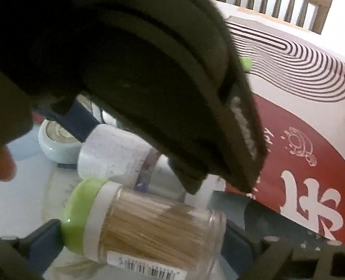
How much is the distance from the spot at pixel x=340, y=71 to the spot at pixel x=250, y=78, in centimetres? 17.0 cm.
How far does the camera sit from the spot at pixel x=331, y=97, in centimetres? 32.6 cm.
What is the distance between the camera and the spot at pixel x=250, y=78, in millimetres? 315 mm.
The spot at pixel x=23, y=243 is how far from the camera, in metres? 0.089 m.
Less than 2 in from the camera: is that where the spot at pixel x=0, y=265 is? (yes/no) No.
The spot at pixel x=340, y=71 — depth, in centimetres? 36.5 cm.
